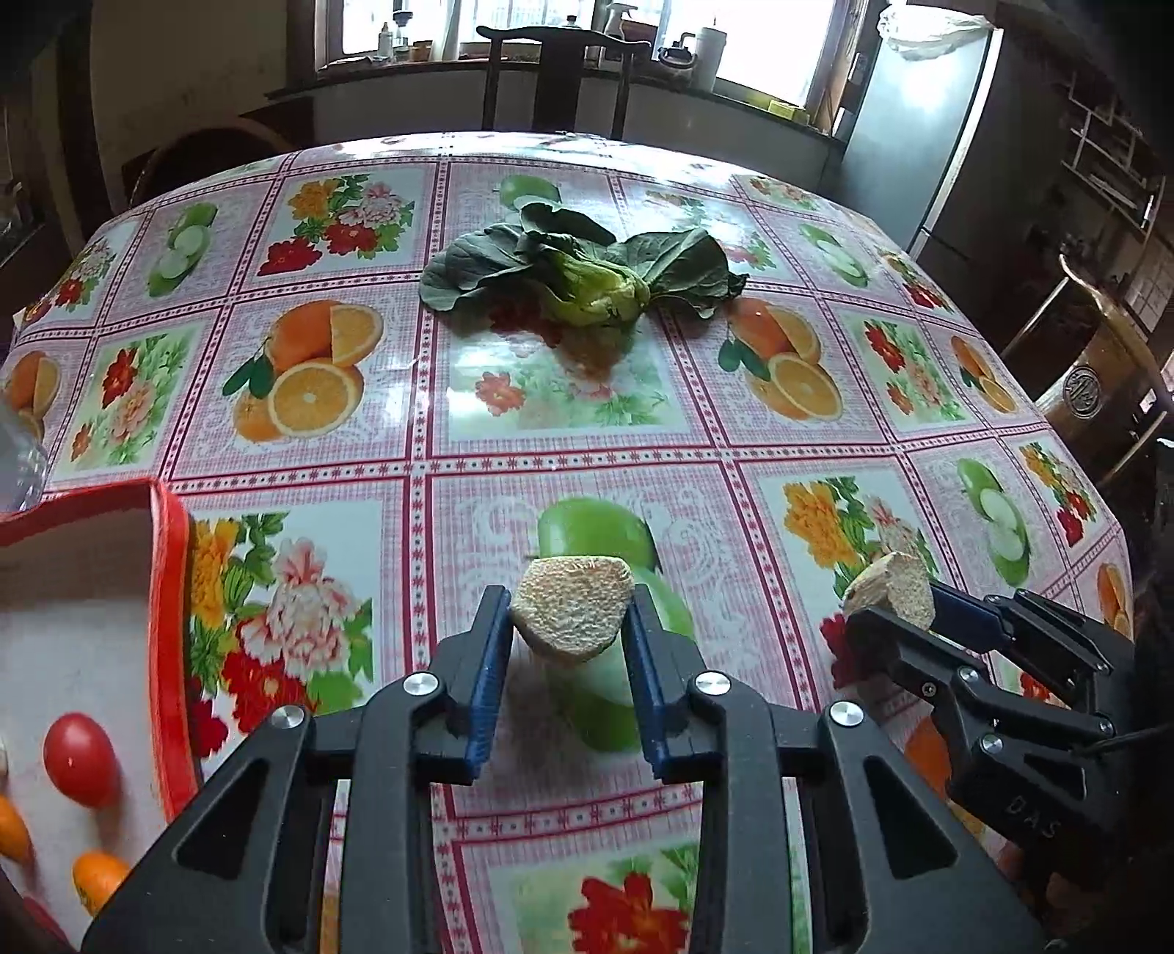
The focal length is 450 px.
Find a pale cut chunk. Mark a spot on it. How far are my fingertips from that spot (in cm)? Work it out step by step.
Where the fingertips would meet: at (562, 599), depth ≈ 13.1 cm
Pale cut chunk: at (569, 607), depth ≈ 10.2 cm
Forward = object depth - fingertip depth = 10.2 - 13.1 = -2.9 cm
Right of the fingertips ≈ 0.1 cm
Down from the fingertips ≈ -0.5 cm
Straight-line distance = √(forward² + right² + down²) = √((-2.9)² + 0.1² + (-0.5)²) = 2.9 cm
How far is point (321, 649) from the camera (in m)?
0.12
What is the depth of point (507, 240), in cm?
22.9
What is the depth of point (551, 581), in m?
0.11
